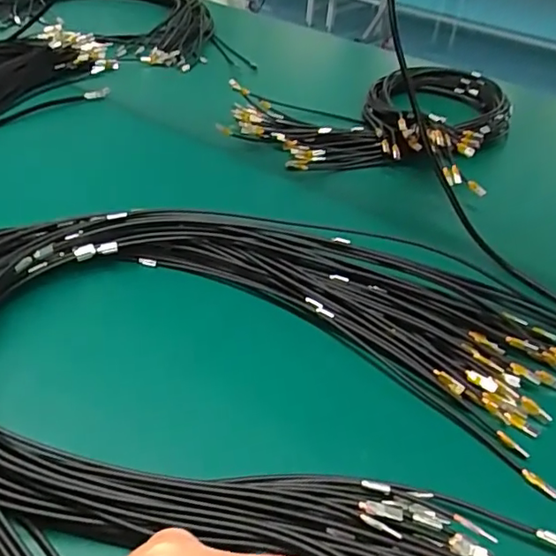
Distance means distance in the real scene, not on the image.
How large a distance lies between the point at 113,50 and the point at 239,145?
15.67 inches

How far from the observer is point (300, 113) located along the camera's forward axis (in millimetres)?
844

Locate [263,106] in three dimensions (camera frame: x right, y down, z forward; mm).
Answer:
(-21, -253, 827)

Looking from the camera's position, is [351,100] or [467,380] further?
[351,100]

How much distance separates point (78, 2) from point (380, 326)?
110.8cm

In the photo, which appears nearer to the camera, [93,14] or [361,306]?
[361,306]

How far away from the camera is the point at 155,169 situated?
79.4 cm

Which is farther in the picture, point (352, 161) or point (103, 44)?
point (103, 44)

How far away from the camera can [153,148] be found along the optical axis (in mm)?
796

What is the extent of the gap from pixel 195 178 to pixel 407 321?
420 millimetres

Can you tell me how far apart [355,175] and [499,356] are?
0.331 m

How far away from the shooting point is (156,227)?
0.513 meters

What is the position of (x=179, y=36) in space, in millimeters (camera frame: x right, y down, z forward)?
(-185, -453, 1054)

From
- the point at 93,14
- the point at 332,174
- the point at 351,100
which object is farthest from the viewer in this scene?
the point at 351,100

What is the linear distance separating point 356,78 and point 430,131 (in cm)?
96.7

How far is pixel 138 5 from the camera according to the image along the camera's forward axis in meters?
1.279

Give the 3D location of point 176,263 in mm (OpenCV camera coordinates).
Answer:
(-95, -14, 521)

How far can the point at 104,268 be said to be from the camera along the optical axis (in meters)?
0.509

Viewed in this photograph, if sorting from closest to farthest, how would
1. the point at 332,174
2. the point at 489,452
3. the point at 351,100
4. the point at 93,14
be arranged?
the point at 489,452, the point at 332,174, the point at 93,14, the point at 351,100

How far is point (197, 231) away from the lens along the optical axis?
20.16 inches

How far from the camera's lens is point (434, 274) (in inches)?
19.35

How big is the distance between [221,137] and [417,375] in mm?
449

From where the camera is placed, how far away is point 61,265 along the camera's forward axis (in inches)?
19.49
